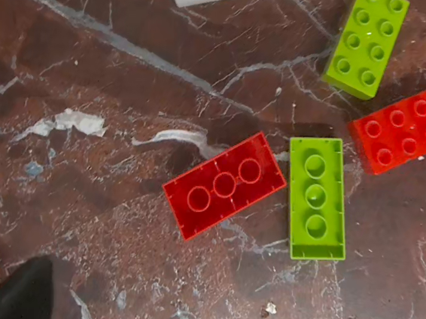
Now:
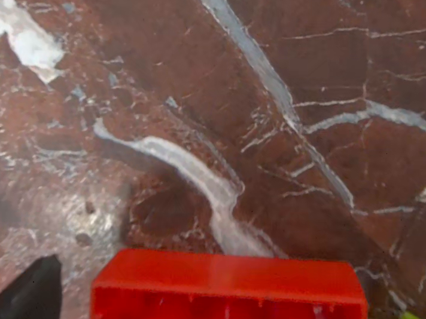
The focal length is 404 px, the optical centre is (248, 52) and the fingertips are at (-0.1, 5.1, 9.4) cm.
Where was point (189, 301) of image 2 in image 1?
[202, 170]
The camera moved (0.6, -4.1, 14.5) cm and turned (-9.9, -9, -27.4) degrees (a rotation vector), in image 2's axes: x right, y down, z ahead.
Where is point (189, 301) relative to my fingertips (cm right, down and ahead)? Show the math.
In image 1: (202, 170)
Lens distortion: small
With the camera's turn undone = (202, 170) rotated by (9.9, 9, 27.4) degrees = (233, 81)
Parallax in y = 81 - 301 = -220 px
Pixels from centre = 81 - 52 = 29 px
Depth = (focal length * move down - pixels from centre * move ahead) / parallax = (404 * (-4.1) - 29 * 14.5) / (-220) = (-1656.4 - 420.5) / (-220) = -2076.9 / (-220) = 9.4 cm
Right of the camera ≈ -1.4 cm
Down from the camera ≈ 5.5 cm
From the fingertips = (right, down, depth) - fingertips = (-1.4, 5.5, 9.4) - (-0.1, 5.1, 9.4) = (-1.3, 0.4, 0.0) cm
Between the fingers? yes
